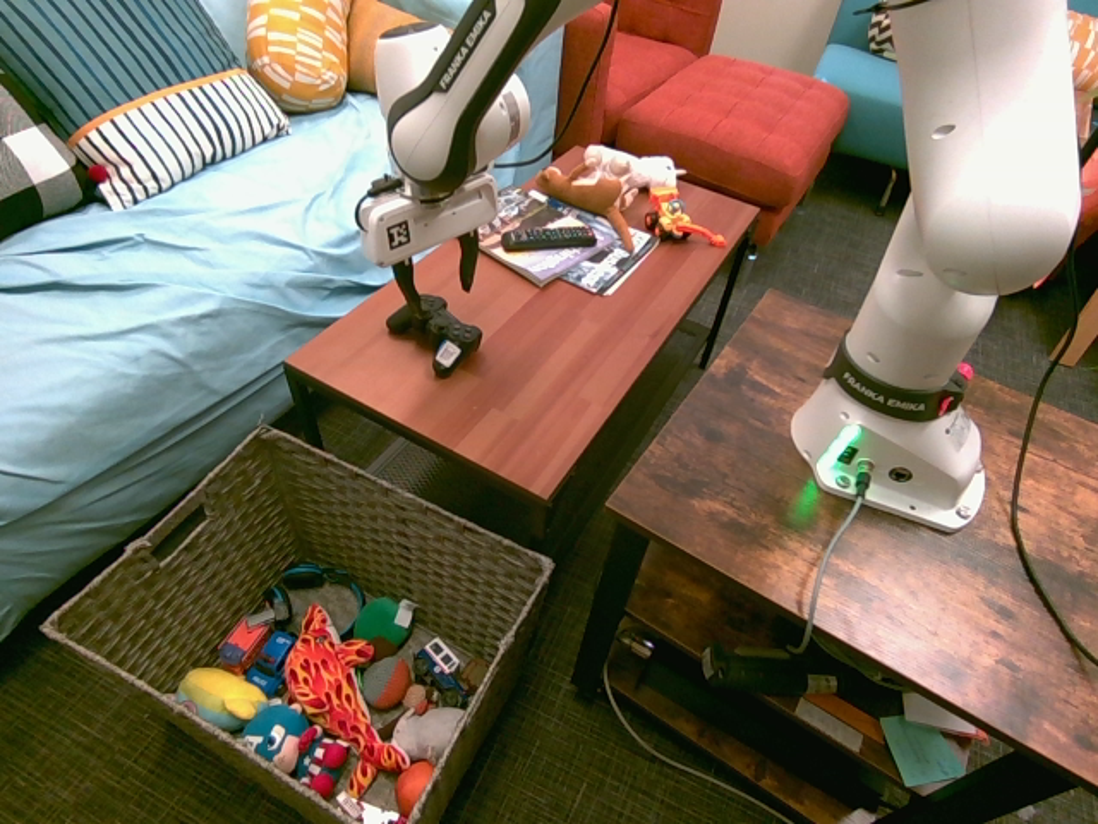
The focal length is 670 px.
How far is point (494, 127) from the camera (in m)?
0.693
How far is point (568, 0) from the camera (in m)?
0.569
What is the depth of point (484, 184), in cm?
88.2
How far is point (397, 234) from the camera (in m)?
0.827
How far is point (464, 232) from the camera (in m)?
0.910
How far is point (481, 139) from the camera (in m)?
0.670
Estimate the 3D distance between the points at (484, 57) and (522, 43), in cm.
3.7
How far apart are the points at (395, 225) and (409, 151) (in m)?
0.168
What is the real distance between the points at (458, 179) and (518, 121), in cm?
11.1
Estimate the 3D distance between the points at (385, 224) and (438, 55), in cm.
19.6
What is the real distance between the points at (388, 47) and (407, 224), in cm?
19.6
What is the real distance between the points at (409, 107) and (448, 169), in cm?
6.6
